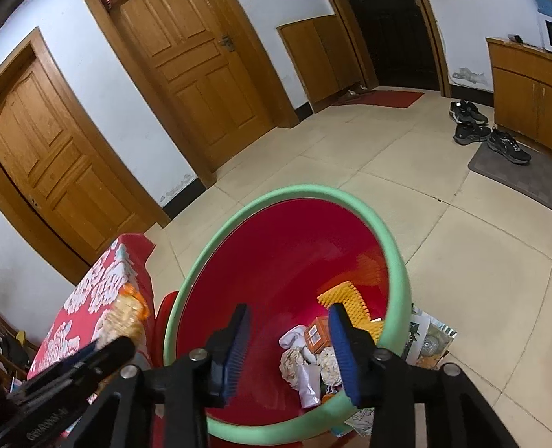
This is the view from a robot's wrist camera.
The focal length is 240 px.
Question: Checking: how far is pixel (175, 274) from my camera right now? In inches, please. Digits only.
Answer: 48.3

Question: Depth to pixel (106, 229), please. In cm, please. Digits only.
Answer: 164.9

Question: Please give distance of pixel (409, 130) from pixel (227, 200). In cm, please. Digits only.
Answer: 123.3

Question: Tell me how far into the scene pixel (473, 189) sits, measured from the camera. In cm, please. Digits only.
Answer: 75.3

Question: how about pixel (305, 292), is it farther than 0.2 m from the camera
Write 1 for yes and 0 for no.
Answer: 1

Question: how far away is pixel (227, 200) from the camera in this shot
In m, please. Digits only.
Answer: 1.515

